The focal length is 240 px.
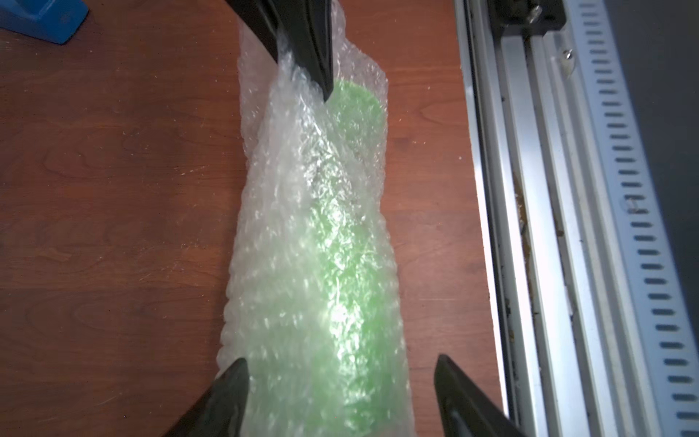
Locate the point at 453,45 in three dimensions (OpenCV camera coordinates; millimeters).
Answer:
(109, -168, 246)

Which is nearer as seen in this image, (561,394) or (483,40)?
(561,394)

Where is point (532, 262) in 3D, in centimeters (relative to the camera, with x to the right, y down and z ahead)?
(15.5, 2.9, 20.2)

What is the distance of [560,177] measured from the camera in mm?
214

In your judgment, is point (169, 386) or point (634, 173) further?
point (634, 173)

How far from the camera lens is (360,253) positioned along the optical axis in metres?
0.12

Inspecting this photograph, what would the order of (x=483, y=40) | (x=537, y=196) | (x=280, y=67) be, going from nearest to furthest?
(x=280, y=67)
(x=537, y=196)
(x=483, y=40)

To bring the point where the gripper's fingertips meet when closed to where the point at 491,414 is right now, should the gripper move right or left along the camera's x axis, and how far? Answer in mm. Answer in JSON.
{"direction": "right", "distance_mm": 39}

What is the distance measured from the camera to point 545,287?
0.20 metres

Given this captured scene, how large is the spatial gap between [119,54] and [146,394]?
0.30m

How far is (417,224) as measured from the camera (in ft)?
0.69

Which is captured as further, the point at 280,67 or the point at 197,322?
the point at 197,322

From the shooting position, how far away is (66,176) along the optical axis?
0.23 metres

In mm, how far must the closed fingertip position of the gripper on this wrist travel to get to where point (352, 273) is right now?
34

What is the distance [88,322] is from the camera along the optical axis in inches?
7.73

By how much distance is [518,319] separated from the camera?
19.3 centimetres

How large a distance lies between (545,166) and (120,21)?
44.9 centimetres

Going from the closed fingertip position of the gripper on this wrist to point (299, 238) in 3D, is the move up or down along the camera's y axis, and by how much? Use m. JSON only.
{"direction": "up", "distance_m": 0.044}

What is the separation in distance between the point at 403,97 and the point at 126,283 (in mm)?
288

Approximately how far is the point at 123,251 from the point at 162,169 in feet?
0.24

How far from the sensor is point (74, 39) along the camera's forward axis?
0.26m

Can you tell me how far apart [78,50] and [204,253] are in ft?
0.84

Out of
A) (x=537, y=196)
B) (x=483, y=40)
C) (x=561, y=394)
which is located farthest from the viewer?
(x=483, y=40)

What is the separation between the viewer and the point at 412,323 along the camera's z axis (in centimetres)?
19.1

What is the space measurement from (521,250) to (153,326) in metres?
0.30

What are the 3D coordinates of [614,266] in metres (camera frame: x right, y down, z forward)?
(0.217, 0.032, 0.197)

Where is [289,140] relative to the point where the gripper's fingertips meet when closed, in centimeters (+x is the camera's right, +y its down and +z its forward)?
(-2.6, -8.7, 1.9)
